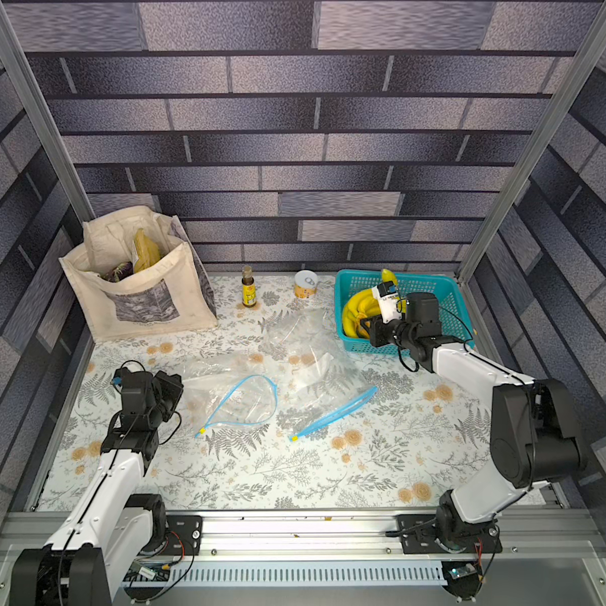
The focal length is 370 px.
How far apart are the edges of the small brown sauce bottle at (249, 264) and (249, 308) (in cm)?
15.1
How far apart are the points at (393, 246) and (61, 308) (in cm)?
100.7
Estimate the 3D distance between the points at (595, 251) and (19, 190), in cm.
123.4
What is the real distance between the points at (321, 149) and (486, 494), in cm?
82.4
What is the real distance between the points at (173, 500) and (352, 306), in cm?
63.1
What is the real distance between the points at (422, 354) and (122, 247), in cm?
82.2
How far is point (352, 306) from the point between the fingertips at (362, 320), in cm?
5.2
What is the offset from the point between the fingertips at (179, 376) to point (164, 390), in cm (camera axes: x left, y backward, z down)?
0.6, 10.4, 0.8
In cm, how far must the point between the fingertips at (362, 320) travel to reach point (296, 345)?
20.6
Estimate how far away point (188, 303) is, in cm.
101.6
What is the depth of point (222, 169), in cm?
98.7
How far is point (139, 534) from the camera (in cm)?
60.7
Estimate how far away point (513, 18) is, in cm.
73.9
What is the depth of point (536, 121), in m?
0.888
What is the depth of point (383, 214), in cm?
110.5
